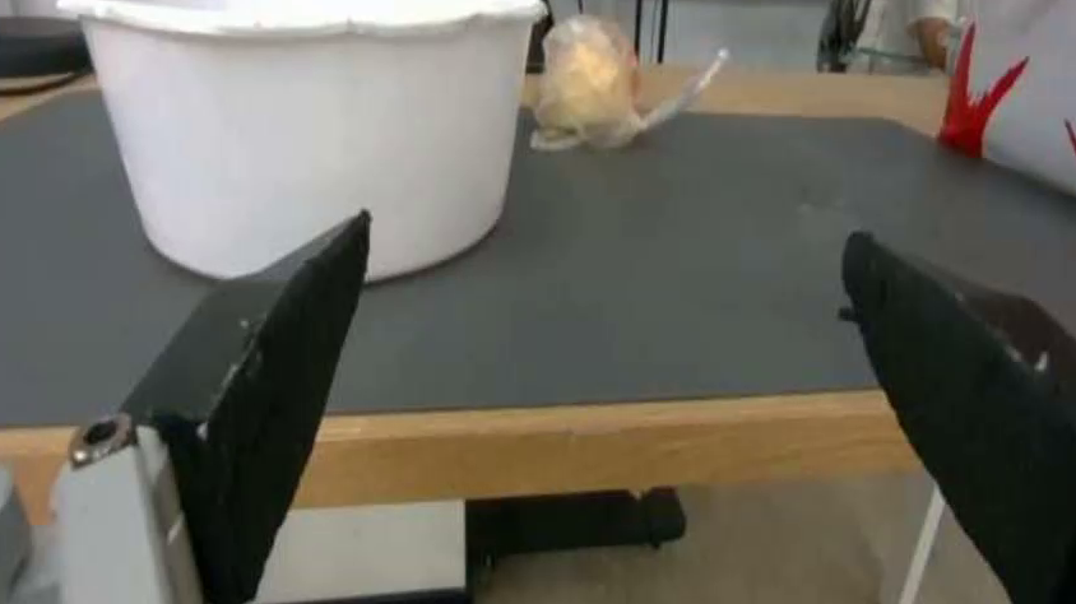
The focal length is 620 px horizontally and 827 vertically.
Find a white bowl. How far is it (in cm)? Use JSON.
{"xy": [302, 116], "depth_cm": 24.8}
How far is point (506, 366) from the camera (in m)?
0.257
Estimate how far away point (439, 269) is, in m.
0.315
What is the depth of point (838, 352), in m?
0.278
